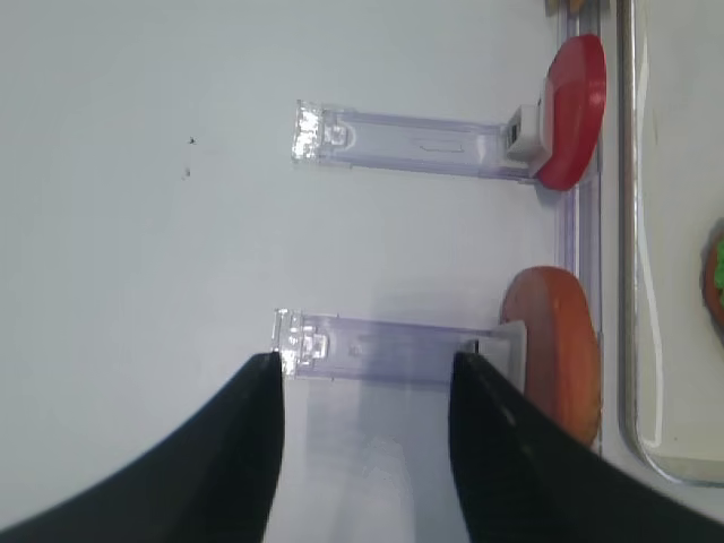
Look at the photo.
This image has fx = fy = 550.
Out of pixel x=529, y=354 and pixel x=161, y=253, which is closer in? pixel x=529, y=354
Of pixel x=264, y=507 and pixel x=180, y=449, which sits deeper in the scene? pixel x=264, y=507
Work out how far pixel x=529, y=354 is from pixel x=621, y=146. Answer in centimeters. 16.3
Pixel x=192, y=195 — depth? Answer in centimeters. 32.7
